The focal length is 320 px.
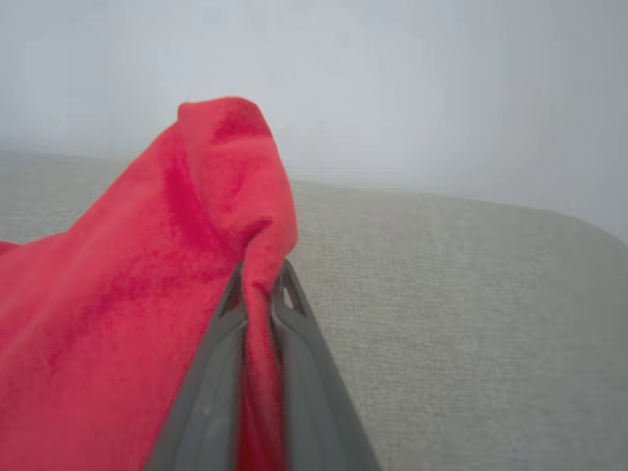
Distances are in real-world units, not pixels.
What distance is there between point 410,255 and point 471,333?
0.210 feet

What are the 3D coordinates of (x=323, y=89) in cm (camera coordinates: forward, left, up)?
(38.0, -1.0, 16.8)

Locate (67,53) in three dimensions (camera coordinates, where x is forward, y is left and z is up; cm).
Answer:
(36.1, 29.9, 22.4)

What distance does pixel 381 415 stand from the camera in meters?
0.141

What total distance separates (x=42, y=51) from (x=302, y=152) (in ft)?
1.139

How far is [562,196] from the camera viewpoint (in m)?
0.449

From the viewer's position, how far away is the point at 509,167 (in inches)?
16.83

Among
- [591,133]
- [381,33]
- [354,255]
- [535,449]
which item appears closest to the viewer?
[535,449]

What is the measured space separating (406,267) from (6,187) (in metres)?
0.321

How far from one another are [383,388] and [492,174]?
1.235 feet

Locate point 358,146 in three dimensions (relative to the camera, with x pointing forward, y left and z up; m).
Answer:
(0.421, -0.055, 0.113)

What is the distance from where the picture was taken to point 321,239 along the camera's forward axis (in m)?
0.227

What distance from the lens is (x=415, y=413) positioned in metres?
0.144

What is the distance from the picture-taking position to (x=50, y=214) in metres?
0.211

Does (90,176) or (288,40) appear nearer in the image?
(90,176)

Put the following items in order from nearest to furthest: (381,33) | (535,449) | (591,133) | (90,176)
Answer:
(535,449), (90,176), (381,33), (591,133)

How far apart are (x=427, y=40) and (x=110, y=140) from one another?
41.6 cm

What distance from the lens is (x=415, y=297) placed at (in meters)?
0.197

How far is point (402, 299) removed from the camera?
0.193m

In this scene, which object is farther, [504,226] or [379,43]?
[379,43]

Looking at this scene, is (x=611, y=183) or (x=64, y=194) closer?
(x=64, y=194)

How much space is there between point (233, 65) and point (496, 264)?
1.099 ft

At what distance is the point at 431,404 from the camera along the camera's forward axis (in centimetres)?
14.8
